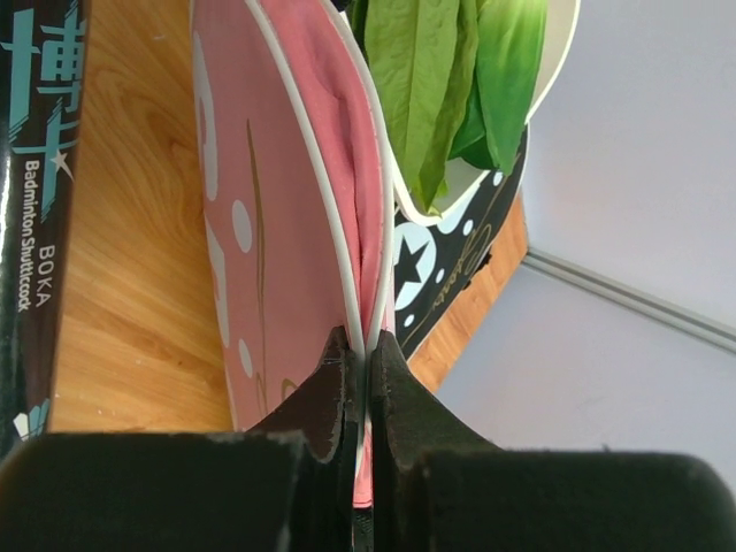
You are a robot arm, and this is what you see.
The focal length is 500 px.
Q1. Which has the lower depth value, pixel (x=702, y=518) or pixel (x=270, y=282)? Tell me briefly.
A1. Between pixel (x=270, y=282) and pixel (x=702, y=518), the nearer to the camera turns out to be pixel (x=702, y=518).

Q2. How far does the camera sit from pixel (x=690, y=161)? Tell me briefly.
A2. The distance between the lens and pixel (x=690, y=161) is 542 millimetres.

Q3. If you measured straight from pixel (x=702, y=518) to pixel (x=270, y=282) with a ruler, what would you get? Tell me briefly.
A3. The distance of pixel (x=702, y=518) from pixel (x=270, y=282) is about 159 millimetres.

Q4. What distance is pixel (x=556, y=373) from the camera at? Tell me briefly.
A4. Pixel (x=556, y=373) is at a depth of 834 millimetres.

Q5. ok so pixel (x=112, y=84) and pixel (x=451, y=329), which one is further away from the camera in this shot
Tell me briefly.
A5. Between pixel (x=112, y=84) and pixel (x=451, y=329), the greater distance from the camera belongs to pixel (x=451, y=329).

